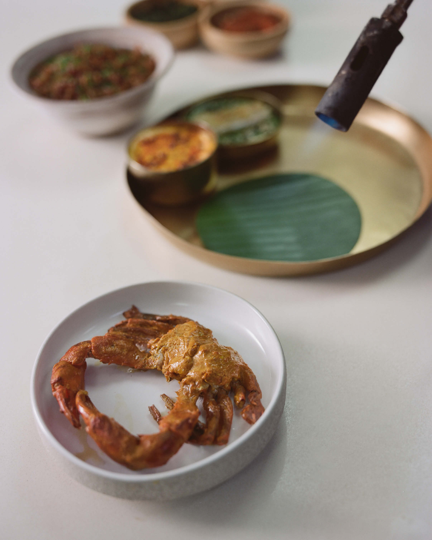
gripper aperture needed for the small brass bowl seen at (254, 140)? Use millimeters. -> around 95 mm
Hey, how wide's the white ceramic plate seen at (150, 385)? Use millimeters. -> around 181 mm
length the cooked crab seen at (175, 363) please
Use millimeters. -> around 145 mm
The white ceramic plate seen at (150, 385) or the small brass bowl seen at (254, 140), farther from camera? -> the small brass bowl
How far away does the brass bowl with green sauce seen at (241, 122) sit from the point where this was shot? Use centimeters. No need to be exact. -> around 77 cm
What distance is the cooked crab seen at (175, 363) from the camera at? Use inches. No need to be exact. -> around 21 in
